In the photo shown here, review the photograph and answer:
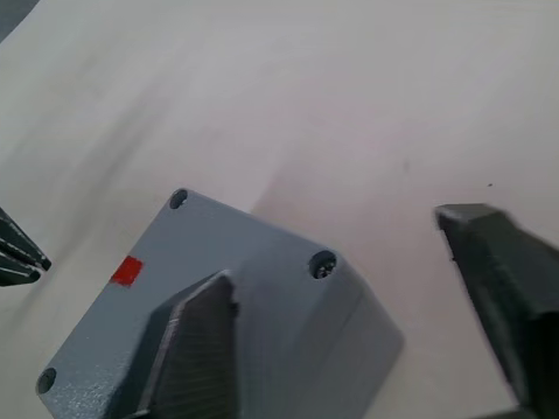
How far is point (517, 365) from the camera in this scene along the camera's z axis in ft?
0.226

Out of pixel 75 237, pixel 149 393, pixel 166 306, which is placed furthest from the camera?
pixel 75 237

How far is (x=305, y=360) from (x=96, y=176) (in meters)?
0.202

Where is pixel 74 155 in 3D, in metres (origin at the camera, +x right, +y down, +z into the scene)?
(-0.128, -0.033, 0.291)

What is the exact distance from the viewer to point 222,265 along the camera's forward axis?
0.116 metres

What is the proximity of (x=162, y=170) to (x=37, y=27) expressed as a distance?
1.064 feet

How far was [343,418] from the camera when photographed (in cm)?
12.0

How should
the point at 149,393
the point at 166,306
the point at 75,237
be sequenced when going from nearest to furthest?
the point at 149,393
the point at 166,306
the point at 75,237

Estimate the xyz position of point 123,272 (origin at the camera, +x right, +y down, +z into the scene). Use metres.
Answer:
(-0.046, 0.019, 0.135)

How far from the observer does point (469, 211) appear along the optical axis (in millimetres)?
99

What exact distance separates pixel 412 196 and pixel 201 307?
9.6cm

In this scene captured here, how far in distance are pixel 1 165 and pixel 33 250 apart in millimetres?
142

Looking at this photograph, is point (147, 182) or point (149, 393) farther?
point (147, 182)

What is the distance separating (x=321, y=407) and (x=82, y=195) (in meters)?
0.196

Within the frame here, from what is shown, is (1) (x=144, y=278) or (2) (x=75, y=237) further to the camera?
(2) (x=75, y=237)

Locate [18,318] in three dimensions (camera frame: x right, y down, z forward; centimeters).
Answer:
(-11.9, 5.0, 21.0)

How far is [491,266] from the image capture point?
0.244 ft

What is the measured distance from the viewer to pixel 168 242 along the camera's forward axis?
13.2 centimetres

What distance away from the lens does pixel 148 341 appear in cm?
8.4

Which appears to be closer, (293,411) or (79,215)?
(293,411)

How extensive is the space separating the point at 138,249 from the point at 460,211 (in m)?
0.091

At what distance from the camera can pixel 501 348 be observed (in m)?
0.075

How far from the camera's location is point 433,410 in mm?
122
